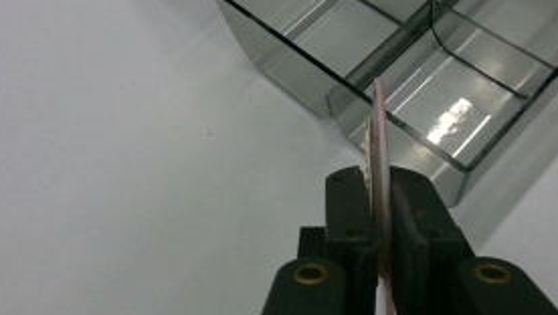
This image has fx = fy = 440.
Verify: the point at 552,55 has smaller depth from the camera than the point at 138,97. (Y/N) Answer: Y.
